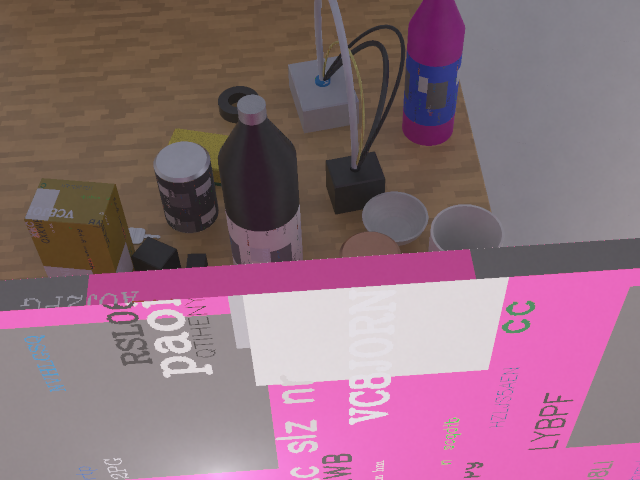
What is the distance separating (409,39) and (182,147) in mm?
336

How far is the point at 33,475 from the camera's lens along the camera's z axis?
621 millimetres

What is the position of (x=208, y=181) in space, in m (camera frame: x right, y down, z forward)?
(-0.146, -0.076, 1.211)

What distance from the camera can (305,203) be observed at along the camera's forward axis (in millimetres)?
1295

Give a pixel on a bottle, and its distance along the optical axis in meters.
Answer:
(260,188), 1.007 meters

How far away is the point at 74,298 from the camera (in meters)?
0.479

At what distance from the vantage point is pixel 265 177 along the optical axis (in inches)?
39.40

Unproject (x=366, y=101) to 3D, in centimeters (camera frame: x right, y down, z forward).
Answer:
(7.1, -21.3, 142.4)

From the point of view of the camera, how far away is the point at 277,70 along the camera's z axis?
4.836 feet

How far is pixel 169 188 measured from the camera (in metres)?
1.194

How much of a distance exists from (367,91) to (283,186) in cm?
46.5

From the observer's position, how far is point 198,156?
1204 mm

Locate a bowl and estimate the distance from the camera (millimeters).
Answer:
[396,216], 1270 millimeters

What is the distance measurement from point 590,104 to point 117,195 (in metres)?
1.834

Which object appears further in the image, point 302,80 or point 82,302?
point 302,80

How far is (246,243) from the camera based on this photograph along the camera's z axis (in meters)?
1.087

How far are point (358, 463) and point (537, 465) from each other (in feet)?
0.429

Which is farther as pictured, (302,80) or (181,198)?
(302,80)

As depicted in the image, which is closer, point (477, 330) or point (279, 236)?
point (477, 330)
